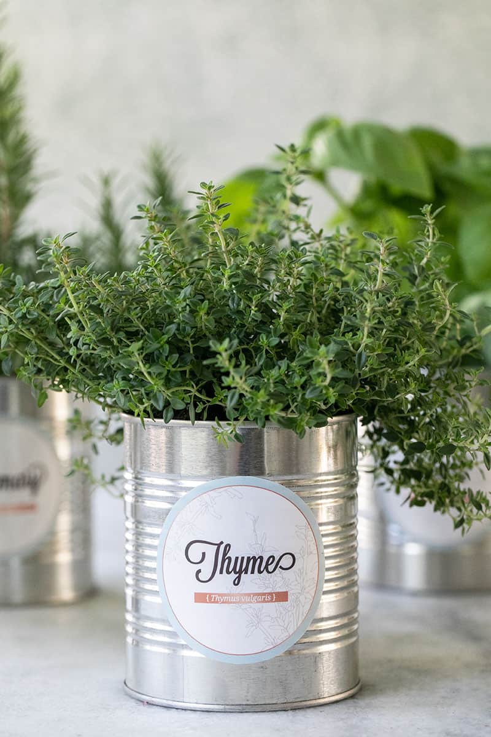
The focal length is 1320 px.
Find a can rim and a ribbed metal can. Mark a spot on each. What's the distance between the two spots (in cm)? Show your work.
Can rim: pixel (247, 423), depth: about 55.2 cm
Ribbed metal can: pixel (334, 517), depth: about 57.4 cm
Gap across the image: about 5.7 cm
Depth gap = 57.4 - 55.2 = 2.2 cm
Straight-line distance = sqrt(gap across the image^2 + depth gap^2) = sqrt(5.7^2 + 2.2^2) = 6.1 cm
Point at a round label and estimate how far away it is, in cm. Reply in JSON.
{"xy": [240, 569], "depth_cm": 55.1}
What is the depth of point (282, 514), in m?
0.55
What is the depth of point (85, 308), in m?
0.54
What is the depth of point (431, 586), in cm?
80.5
